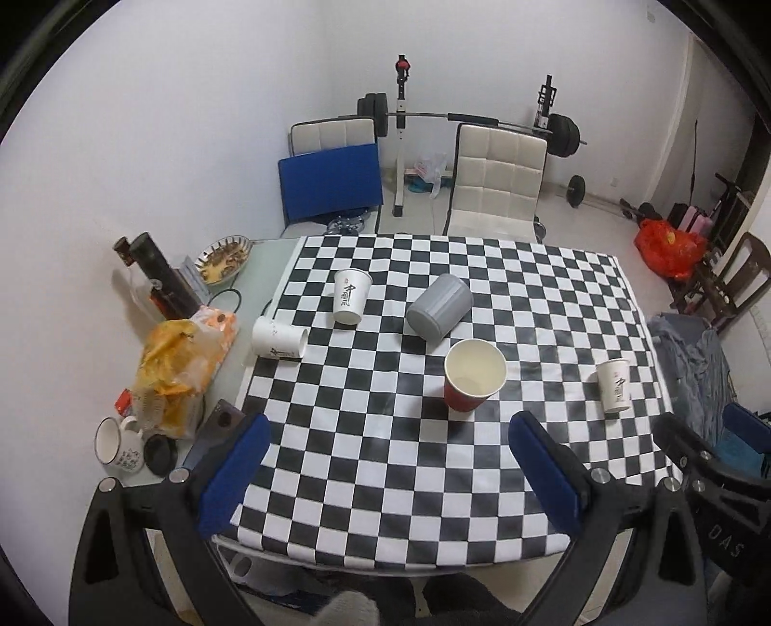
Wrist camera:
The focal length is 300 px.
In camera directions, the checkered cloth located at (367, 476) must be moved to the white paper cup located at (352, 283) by 3.5 centimetres to the left, 30.2 centimetres up and 13.1 centimetres forward.
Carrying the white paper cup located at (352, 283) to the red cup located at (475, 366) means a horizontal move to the right in the frame.
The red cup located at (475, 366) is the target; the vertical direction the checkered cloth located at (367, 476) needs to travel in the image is up.
